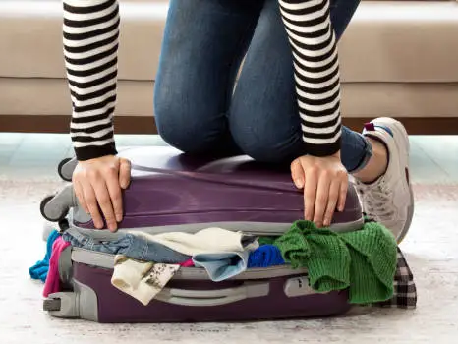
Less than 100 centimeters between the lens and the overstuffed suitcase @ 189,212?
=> No
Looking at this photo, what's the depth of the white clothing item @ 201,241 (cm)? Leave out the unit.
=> 241.8
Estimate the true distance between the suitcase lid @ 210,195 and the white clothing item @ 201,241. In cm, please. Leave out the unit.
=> 9.2
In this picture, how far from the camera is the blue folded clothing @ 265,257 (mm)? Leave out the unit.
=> 2424
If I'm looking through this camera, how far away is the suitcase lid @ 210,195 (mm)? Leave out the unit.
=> 2451
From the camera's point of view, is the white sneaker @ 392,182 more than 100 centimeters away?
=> Yes
